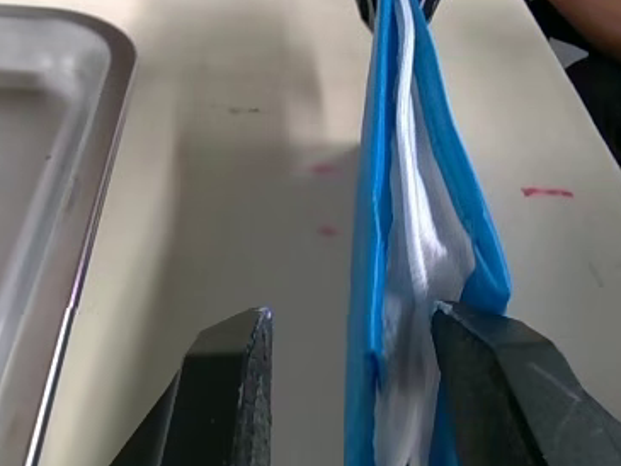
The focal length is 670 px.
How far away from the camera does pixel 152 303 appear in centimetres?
19.9

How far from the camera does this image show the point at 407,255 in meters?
0.110

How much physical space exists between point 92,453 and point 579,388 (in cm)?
12.8

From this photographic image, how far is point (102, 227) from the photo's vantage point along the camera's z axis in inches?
8.78

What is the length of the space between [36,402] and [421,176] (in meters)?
0.096

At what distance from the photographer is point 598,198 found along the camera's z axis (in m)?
0.265

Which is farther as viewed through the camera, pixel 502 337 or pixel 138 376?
pixel 138 376

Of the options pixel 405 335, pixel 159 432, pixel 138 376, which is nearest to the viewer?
pixel 159 432

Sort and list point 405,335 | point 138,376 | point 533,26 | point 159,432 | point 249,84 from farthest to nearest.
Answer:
point 533,26 > point 249,84 > point 138,376 > point 405,335 > point 159,432

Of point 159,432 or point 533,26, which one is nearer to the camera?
point 159,432

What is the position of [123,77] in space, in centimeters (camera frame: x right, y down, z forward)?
(-7.1, -5.9, 25.4)

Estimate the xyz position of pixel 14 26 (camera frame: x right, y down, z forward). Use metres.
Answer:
(-0.125, -0.087, 0.282)

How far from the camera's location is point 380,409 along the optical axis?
105mm

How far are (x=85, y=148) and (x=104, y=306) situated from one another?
0.187 feet

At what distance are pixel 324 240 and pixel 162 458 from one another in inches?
6.35

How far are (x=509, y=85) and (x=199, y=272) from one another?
0.192m

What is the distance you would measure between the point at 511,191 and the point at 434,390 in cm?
17.5

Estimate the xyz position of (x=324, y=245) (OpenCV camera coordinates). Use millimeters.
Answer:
(4, 4, 222)

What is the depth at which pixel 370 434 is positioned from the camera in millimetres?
105

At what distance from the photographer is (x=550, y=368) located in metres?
0.075

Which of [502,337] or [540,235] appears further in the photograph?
[540,235]

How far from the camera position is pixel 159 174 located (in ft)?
0.807

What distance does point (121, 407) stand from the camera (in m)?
0.172
